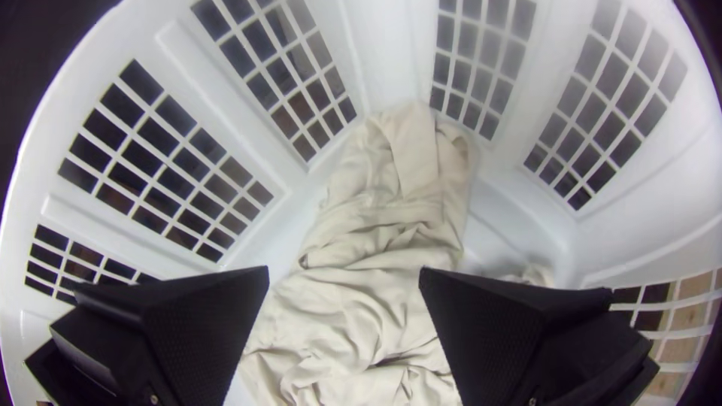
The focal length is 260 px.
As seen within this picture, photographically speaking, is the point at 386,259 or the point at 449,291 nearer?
the point at 449,291

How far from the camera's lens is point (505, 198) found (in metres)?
0.25

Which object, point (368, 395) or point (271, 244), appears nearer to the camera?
point (368, 395)

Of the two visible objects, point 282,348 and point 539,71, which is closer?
point 539,71

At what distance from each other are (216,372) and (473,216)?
265 mm

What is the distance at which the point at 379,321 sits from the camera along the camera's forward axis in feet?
0.73

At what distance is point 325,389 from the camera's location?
0.22m

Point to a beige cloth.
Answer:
(377, 225)

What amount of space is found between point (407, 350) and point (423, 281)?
0.548 feet

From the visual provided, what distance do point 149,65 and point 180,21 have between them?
0.120 ft

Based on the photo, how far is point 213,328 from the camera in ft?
0.21

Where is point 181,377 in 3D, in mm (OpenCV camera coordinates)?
(-41, 43, 46)

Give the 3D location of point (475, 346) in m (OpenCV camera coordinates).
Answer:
(0.041, 0.043, 0.065)

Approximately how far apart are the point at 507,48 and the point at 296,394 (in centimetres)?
38.1

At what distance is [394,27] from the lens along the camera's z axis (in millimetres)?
187

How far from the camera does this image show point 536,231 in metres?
0.23

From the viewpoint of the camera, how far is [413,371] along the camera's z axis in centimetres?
21.1

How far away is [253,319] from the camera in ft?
0.30
